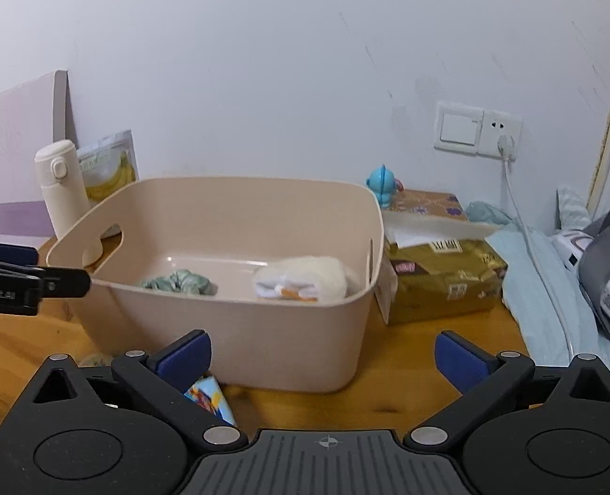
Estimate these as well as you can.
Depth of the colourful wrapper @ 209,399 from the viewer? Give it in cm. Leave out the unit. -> 22.3
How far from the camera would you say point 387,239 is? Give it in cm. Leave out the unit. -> 34.9
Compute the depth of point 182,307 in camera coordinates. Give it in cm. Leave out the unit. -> 22.2
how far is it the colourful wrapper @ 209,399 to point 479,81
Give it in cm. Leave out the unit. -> 62.8
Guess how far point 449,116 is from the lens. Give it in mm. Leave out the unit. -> 565
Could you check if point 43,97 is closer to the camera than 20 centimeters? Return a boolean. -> False
